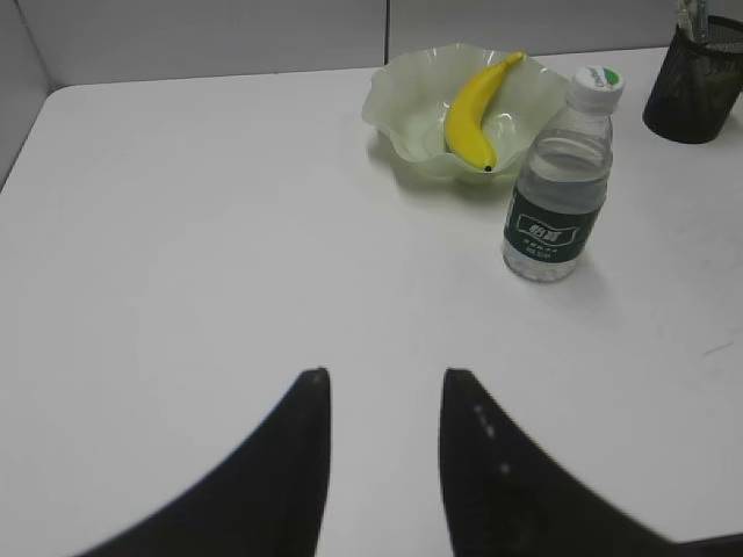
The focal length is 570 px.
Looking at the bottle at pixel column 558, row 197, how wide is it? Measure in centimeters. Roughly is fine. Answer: 6 centimeters.
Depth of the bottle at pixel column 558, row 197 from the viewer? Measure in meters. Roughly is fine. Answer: 0.40 meters.
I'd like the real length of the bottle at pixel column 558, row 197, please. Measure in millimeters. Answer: 170 millimeters.
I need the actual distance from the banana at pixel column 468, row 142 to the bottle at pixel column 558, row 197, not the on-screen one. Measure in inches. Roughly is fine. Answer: 6 inches.
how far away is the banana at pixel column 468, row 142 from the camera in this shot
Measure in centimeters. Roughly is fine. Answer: 52 centimeters.
